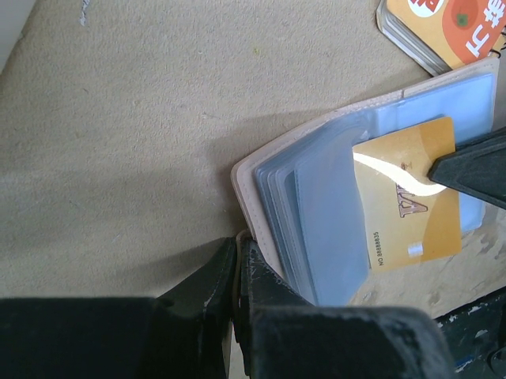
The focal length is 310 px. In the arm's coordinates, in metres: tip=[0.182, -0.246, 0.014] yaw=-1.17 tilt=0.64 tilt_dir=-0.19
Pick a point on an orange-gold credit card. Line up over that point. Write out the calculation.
Orange-gold credit card: at (412, 216)
Where the gripper would land: (236, 239)
Gap right in the picture ≈ 0.097 m
Gap up in the picture ≈ 0.004 m
Picture right, in the arm's axes = (cos(yaw), sin(yaw)) = (cos(-1.17), sin(-1.17)) = (0.390, -0.921)
Picture up, in the arm's axes = (-sin(yaw), cos(yaw)) = (0.921, 0.390)
Move = gap right × picture right + gap up × picture up = 0.097 × (0.390, -0.921) + 0.004 × (0.921, 0.390) = (0.042, -0.088) m
Goal = tip + move = (0.182, -0.246) + (0.042, -0.088) = (0.224, -0.334) m
Length of the move = √(0.042² + (-0.088)²) = 0.098 m
Already lined up (within 0.02 m)? 0.098 ≥ 0.02, so no
